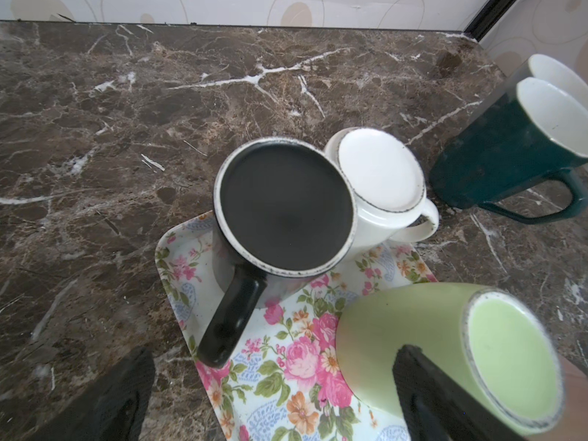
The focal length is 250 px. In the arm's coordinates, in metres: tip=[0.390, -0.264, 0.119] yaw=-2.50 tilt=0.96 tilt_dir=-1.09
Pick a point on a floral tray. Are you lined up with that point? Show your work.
Floral tray: at (279, 394)
Spot straight below the gripper: (242, 357)
Error right in the picture ≈ 0.028 m
Error up in the picture ≈ -0.022 m
Picture right, in the arm's axes = (cos(yaw), sin(yaw)) = (cos(-2.50), sin(-2.50)) = (-0.801, -0.598)
Picture up, in the arm's axes = (-sin(yaw), cos(yaw)) = (0.598, -0.801)
Move = error right × picture right + error up × picture up = 0.028 × (-0.801, -0.598) + (-0.022) × (0.598, -0.801) = (-0.036, 0.001) m
Goal = tip + move = (0.390, -0.264) + (-0.036, 0.001) = (0.354, -0.263) m
Distance to move = √((-0.036)² + 0.001²) = 0.036 m
Lined up (within 0.02 m)? 0.036 ≥ 0.02, so no
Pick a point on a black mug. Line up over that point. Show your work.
Black mug: at (284, 195)
Spot straight below the gripper: (242, 357)
Error right in the picture ≈ 0.007 m
Error up in the picture ≈ 0.072 m
Picture right, in the arm's axes = (cos(yaw), sin(yaw)) = (cos(-2.50), sin(-2.50)) = (-0.801, -0.598)
Picture up, in the arm's axes = (-sin(yaw), cos(yaw)) = (0.598, -0.801)
Move = error right × picture right + error up × picture up = 0.007 × (-0.801, -0.598) + 0.072 × (0.598, -0.801) = (0.037, -0.062) m
Goal = tip + move = (0.390, -0.264) + (0.037, -0.062) = (0.427, -0.326) m
Distance to move = √(0.037² + (-0.062)²) = 0.072 m
Lined up to begin with (within 0.02 m)? 0.072 ≥ 0.02, so no
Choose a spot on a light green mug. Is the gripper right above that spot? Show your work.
Light green mug: at (473, 328)
Spot straight below the gripper: (242, 357)
Error right in the picture ≈ 0.098 m
Error up in the picture ≈ 0.012 m
Picture right, in the arm's axes = (cos(yaw), sin(yaw)) = (cos(-2.50), sin(-2.50)) = (-0.801, -0.598)
Picture up, in the arm's axes = (-sin(yaw), cos(yaw)) = (0.598, -0.801)
Move = error right × picture right + error up × picture up = 0.098 × (-0.801, -0.598) + 0.012 × (0.598, -0.801) = (-0.071, -0.068) m
Goal = tip + move = (0.390, -0.264) + (-0.071, -0.068) = (0.319, -0.332) m
Distance to move = √((-0.071)² + (-0.068)²) = 0.098 m
Lined up (within 0.02 m)? 0.098 ≥ 0.02, so no
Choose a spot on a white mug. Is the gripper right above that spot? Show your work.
White mug: at (377, 162)
Spot straight below the gripper: (242, 357)
Error right in the picture ≈ 0.080 m
Error up in the picture ≈ 0.117 m
Picture right, in the arm's axes = (cos(yaw), sin(yaw)) = (cos(-2.50), sin(-2.50)) = (-0.801, -0.598)
Picture up, in the arm's axes = (-sin(yaw), cos(yaw)) = (0.598, -0.801)
Move = error right × picture right + error up × picture up = 0.080 × (-0.801, -0.598) + 0.117 × (0.598, -0.801) = (0.006, -0.142) m
Goal = tip + move = (0.390, -0.264) + (0.006, -0.142) = (0.396, -0.406) m
Distance to move = √(0.006² + (-0.142)²) = 0.142 m
Lined up (within 0.02 m)? 0.142 ≥ 0.02, so no
